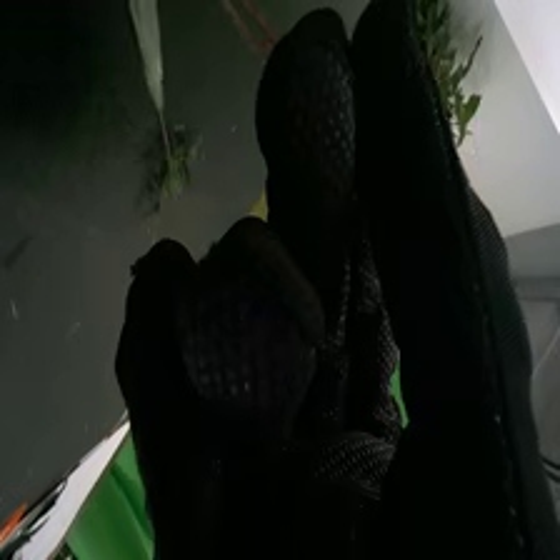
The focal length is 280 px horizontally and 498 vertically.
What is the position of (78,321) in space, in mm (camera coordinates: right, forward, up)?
(-114, 156, -14)

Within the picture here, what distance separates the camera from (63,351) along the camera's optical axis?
159mm

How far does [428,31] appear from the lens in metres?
2.305

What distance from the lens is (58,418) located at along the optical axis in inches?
7.46

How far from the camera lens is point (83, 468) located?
29.6 cm

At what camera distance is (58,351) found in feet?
0.507

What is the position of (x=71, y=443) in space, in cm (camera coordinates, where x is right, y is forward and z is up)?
(-17.3, 23.0, -7.7)

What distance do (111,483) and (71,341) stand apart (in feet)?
4.686

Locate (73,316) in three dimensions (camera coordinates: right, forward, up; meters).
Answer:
(-0.112, 0.151, -0.012)

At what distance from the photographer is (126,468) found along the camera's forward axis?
1.314 m

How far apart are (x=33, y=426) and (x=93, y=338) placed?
0.142 ft

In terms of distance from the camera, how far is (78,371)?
0.597ft

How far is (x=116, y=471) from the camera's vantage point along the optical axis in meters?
1.311

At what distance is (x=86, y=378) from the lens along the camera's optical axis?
0.195 m
